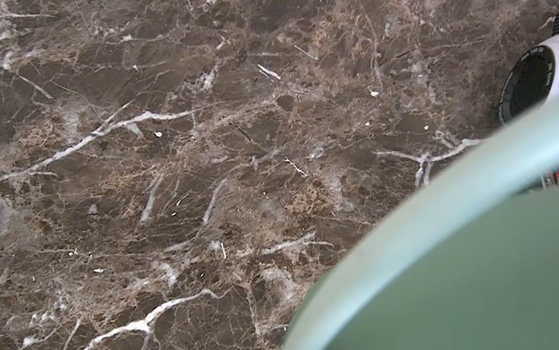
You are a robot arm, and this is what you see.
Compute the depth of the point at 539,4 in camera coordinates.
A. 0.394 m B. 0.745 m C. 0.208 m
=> A. 0.394 m
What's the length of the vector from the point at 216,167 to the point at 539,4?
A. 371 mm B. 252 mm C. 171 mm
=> A. 371 mm
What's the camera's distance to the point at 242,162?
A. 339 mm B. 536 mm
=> A. 339 mm
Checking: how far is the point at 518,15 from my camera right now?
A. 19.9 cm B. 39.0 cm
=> B. 39.0 cm
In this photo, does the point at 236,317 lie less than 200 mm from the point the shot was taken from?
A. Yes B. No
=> B. No
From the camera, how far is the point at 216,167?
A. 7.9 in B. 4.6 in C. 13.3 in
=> C. 13.3 in
